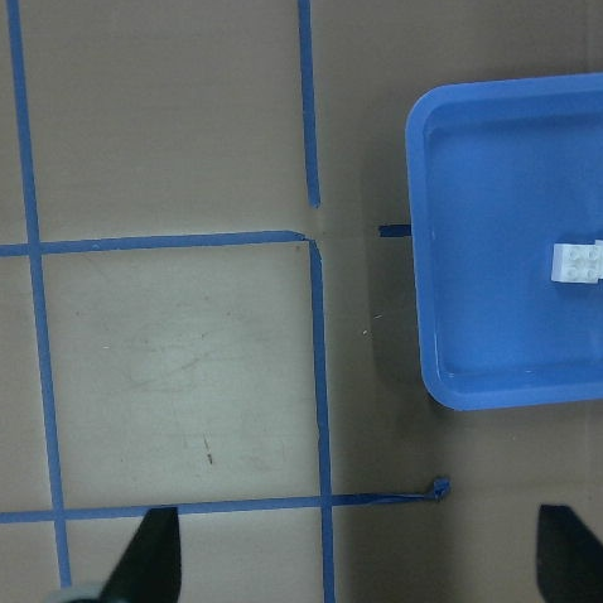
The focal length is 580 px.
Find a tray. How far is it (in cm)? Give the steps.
Location: (524, 167)
Edge pixels: (558, 77), (581, 399)
Size in the image = √((581 − 558)² + (399 − 77)²) = 323 px
Actual size ≈ 26.7 cm
Distance = focal length × actual size / size in the image = 580 × 26.7 / 323 = 47.9 cm
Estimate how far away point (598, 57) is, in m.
0.495
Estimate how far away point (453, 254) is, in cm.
50.9
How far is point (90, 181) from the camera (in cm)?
49.8
